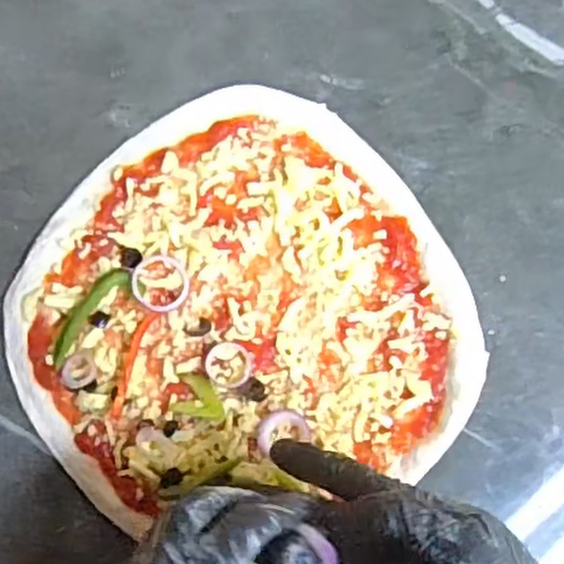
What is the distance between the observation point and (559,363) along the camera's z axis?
1.620 ft

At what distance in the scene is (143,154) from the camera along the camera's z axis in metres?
0.49

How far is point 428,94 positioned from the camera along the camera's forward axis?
518mm

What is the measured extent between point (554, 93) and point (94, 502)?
1.374 feet

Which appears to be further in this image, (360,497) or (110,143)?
(110,143)

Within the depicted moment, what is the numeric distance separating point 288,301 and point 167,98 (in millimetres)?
160

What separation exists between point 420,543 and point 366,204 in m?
0.25

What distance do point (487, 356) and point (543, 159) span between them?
143mm

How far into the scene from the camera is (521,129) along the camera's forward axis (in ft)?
1.71

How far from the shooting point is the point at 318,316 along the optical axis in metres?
0.47

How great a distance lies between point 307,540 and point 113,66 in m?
0.34

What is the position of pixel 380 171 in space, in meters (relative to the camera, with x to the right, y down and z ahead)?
(0.065, -0.069, 0.497)

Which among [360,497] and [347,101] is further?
[347,101]

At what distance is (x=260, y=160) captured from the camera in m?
0.49

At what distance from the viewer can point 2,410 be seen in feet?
1.48

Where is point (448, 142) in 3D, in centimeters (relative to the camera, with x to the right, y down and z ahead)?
(11.3, -9.1, 51.4)

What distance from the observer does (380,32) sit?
0.52m

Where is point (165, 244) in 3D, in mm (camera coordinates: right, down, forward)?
(-77, -21, 472)

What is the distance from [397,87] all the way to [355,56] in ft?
0.12

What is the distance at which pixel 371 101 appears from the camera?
1.678 ft
